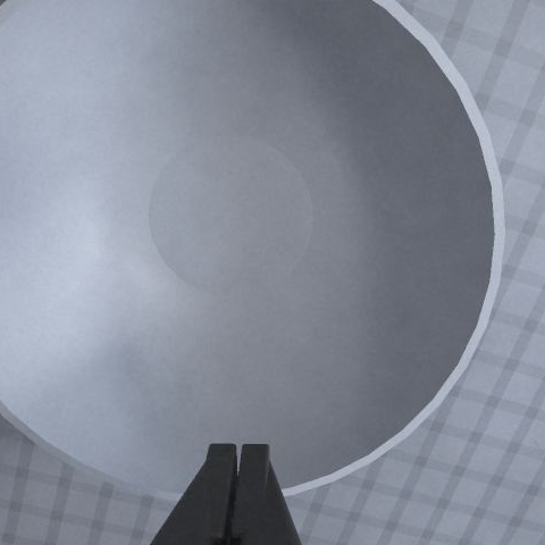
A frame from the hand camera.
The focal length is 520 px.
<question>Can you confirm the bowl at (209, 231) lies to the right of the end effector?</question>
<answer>nope</answer>
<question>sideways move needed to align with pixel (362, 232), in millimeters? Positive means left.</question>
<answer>-39</answer>
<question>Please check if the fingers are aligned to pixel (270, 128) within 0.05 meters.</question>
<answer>nope</answer>
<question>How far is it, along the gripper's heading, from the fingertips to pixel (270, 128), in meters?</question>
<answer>0.112</answer>
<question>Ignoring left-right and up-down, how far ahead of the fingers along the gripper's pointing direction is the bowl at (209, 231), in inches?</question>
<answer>4.4</answer>
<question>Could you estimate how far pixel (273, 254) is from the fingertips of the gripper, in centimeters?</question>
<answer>11.3</answer>
